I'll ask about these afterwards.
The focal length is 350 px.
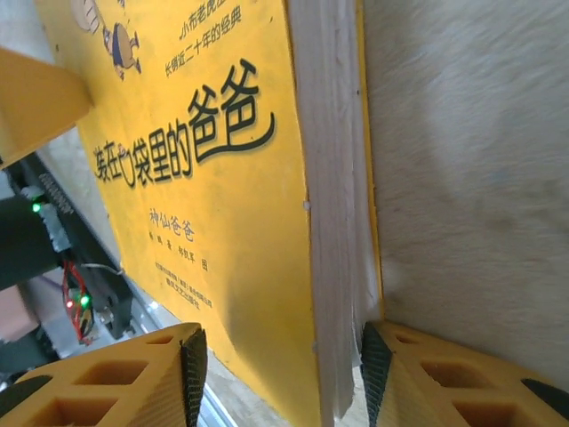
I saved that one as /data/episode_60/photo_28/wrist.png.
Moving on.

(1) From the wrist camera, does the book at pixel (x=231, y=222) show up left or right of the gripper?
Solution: Left
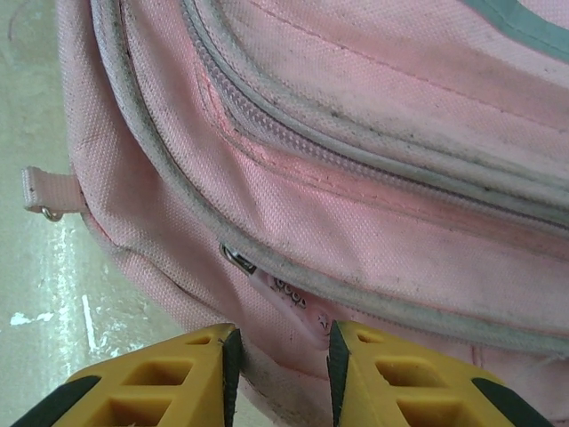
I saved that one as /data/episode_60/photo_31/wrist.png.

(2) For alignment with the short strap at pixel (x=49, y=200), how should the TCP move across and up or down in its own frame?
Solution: Left 6.1 cm, then up 3.5 cm
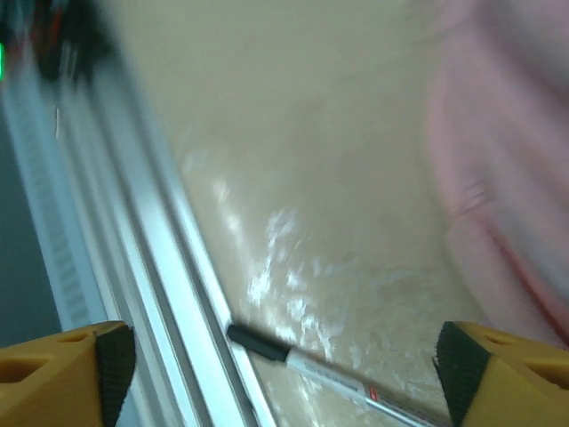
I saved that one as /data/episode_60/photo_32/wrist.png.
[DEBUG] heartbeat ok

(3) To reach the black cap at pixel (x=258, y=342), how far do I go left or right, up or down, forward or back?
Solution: Left 1.6 cm, then down 8.9 cm, then forward 8.0 cm
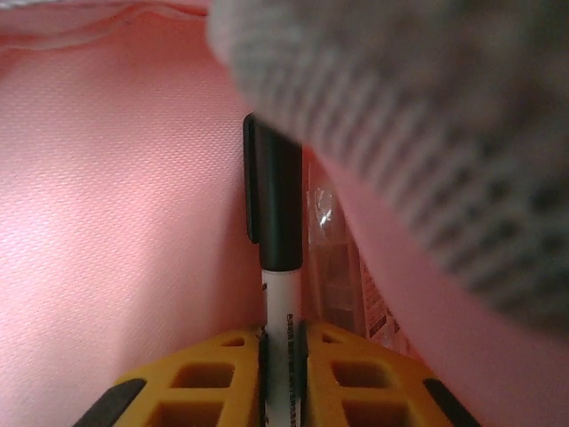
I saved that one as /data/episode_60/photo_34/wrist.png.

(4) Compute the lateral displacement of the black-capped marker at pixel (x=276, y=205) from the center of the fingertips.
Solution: Left 0.2 cm
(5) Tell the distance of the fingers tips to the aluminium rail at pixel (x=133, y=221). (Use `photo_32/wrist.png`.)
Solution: 19.1 cm
